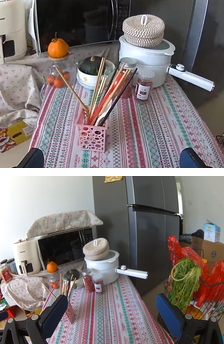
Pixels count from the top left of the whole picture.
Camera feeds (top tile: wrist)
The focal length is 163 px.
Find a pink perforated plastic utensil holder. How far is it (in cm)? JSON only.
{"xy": [92, 136], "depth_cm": 40.0}
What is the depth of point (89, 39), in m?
0.740
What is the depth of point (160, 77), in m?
0.661
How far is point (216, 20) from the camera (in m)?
0.638
